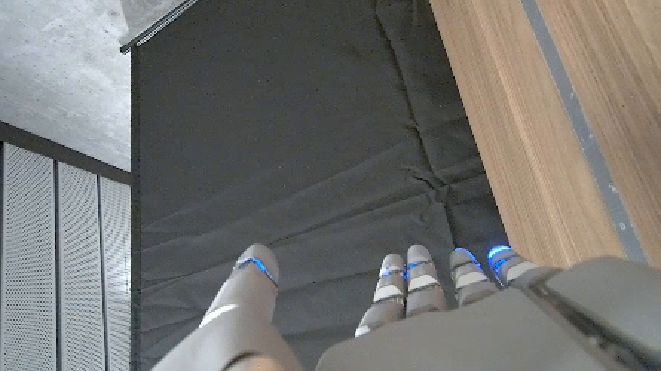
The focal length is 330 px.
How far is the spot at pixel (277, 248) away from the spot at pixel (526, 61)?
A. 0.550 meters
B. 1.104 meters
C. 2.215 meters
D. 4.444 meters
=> A
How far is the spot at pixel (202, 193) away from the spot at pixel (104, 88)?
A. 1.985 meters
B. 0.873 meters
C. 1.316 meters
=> B
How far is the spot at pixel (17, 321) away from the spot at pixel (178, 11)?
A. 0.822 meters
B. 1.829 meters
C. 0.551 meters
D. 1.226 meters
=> D
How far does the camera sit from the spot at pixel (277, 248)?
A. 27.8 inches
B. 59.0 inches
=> A
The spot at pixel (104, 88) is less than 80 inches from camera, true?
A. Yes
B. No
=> A
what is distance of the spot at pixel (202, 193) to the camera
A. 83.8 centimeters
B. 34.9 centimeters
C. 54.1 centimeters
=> A
